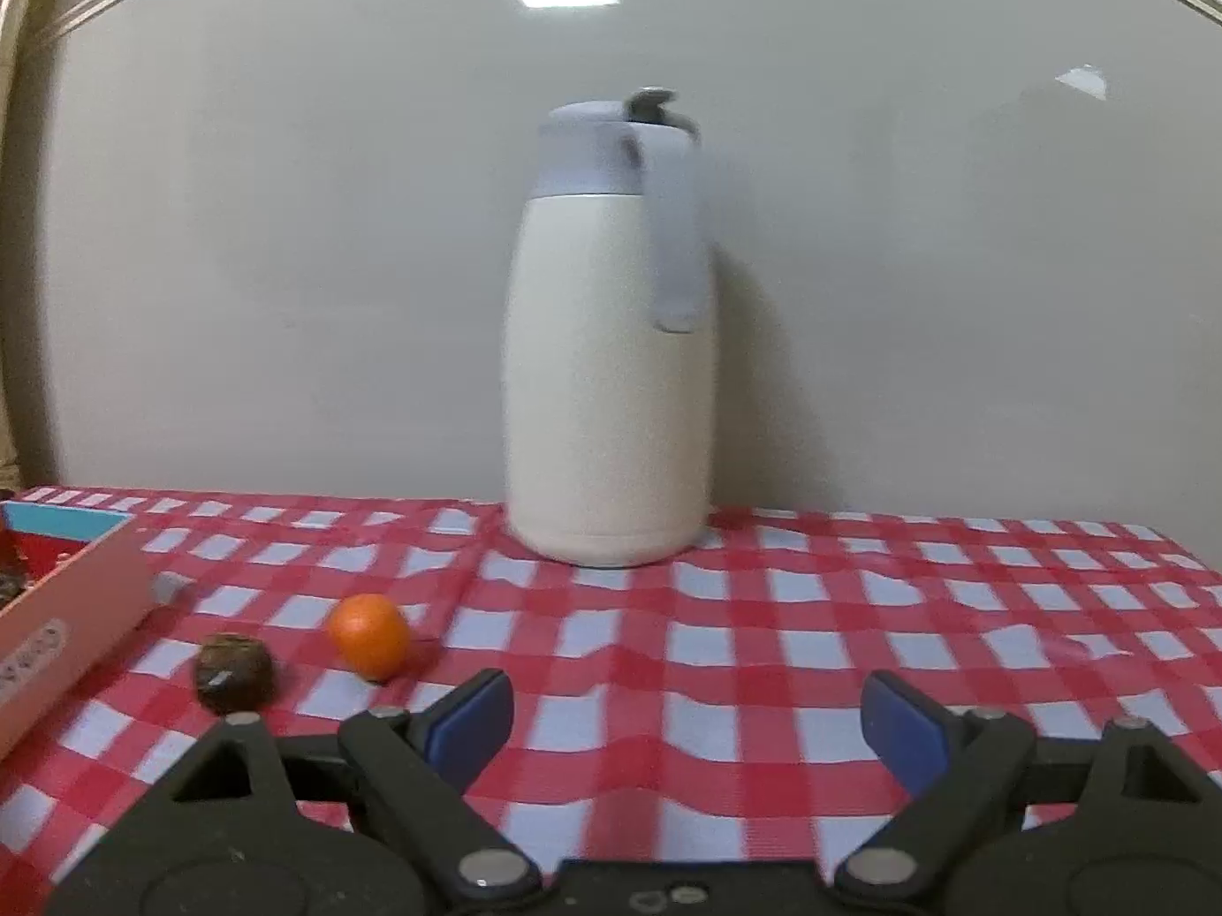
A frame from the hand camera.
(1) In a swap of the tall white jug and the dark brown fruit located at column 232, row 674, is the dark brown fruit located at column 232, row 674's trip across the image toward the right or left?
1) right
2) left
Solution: 1
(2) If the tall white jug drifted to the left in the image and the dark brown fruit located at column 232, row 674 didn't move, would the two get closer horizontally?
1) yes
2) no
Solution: 1
